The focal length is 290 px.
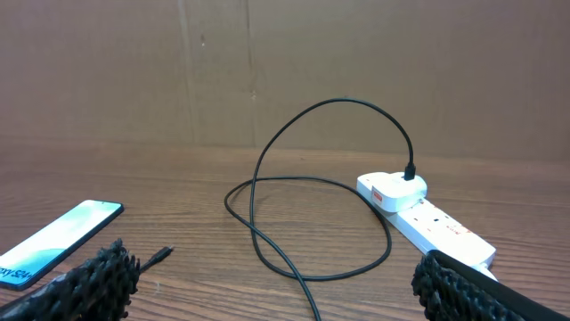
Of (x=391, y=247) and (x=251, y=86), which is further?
(x=251, y=86)

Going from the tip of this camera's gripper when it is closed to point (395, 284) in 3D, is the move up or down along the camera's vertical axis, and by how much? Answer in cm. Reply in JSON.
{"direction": "down", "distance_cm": 10.0}

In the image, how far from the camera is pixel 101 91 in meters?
0.67

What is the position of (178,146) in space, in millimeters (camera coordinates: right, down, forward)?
(-246, -30, 684)

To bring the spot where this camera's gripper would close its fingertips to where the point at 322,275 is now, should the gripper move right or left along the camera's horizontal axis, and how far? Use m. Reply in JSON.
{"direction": "right", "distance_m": 0.046}

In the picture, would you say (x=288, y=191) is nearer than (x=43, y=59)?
Yes

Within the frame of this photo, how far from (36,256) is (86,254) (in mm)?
56

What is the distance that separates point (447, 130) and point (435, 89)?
9.0 cm

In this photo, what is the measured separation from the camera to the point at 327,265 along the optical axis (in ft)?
1.11

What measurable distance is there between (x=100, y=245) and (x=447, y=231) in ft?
1.45

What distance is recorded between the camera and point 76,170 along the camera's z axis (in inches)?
22.78

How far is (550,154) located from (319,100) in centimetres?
46.7

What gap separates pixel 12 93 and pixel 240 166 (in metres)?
0.63

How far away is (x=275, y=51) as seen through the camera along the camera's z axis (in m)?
0.57

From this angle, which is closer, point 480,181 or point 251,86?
point 480,181

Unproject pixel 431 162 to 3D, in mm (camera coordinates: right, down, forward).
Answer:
(296, 7, 571)

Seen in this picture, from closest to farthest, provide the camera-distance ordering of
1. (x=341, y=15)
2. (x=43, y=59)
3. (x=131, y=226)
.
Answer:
1. (x=131, y=226)
2. (x=341, y=15)
3. (x=43, y=59)

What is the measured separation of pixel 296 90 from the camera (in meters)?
0.60

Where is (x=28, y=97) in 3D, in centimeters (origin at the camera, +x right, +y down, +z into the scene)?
(-62.9, -15.3, 71.0)

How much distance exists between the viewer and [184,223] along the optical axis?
0.42m

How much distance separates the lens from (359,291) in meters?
0.30

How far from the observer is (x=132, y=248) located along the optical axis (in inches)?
14.64

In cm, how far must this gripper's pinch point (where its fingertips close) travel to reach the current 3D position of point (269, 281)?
24.6

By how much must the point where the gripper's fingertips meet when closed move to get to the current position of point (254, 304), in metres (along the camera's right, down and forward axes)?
(-0.029, 0.113, 0.199)

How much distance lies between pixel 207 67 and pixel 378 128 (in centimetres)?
38.0

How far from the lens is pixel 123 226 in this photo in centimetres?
41.5

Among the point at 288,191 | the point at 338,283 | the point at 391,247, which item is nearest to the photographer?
the point at 338,283
